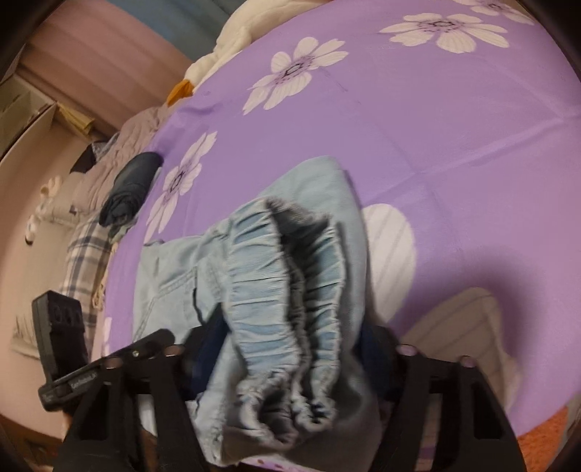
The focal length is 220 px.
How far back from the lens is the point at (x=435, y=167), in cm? 10.7 cm
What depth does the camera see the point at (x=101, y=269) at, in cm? 59.3 cm
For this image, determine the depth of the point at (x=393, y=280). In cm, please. 10.1 cm
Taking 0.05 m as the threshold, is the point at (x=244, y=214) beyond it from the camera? yep
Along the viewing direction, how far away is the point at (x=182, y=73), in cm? 95.7 cm
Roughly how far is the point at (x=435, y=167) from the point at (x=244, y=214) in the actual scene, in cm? 11.3 cm
